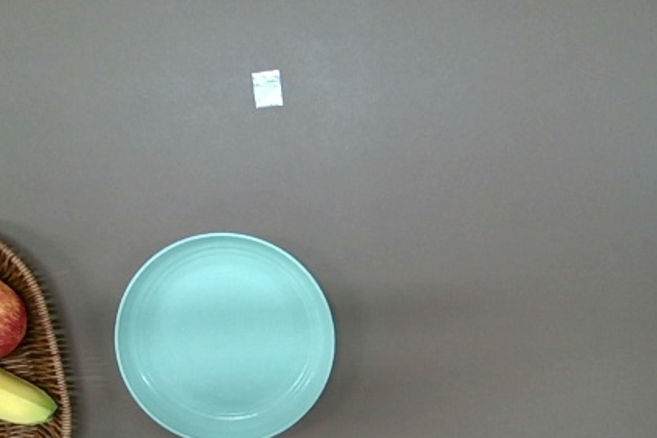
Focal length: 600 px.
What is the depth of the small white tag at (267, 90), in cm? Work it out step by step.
Physical span ≈ 3.1 cm
Endpoints: (265, 70), (269, 107)
Span in the image = √((269 − 265)² + (107 − 70)²) = 37 px
Depth = focal length × physical span ÷ span in the image = 600 × 3.1 ÷ 37 = 50.3 cm
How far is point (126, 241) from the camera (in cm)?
54.8
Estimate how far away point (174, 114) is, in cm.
52.6
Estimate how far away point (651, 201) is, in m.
0.542
